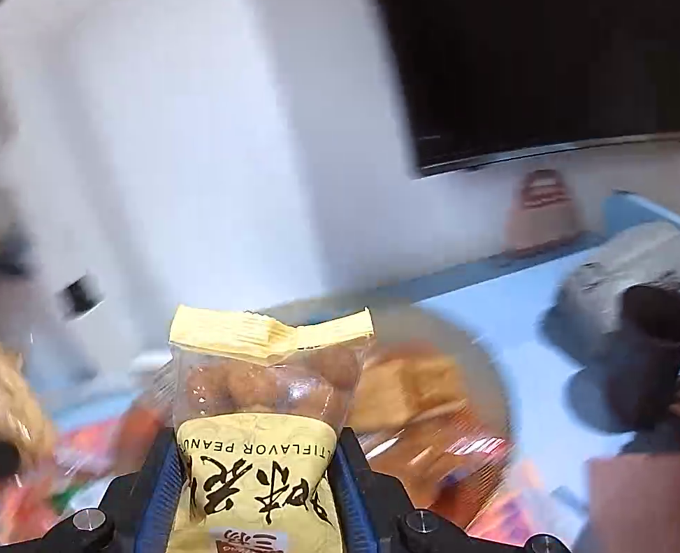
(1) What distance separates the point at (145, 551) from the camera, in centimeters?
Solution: Roughly 6.2 cm.
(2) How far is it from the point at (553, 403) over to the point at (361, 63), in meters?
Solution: Roughly 0.379 m.
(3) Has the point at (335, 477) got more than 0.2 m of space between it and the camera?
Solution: No.
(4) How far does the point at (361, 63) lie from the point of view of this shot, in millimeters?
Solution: Roughly 428 mm.
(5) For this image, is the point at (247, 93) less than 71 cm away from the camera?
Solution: Yes.
